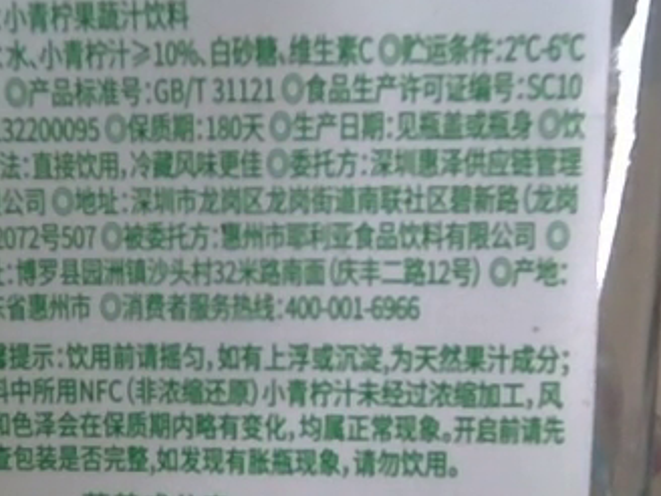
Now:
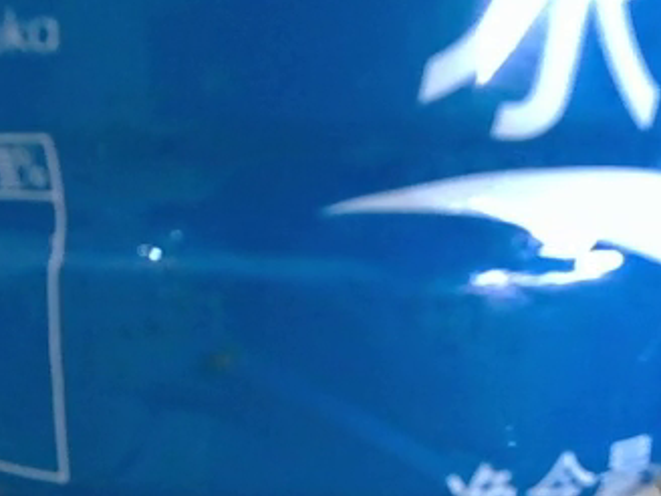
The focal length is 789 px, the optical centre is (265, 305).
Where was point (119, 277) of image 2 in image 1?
out of view
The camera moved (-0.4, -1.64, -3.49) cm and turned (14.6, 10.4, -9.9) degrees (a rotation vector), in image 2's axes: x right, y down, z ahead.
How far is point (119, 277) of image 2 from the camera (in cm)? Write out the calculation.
Same point in image 1: out of view, so can't triangulate
Estimated depth ≈ 5.7 cm
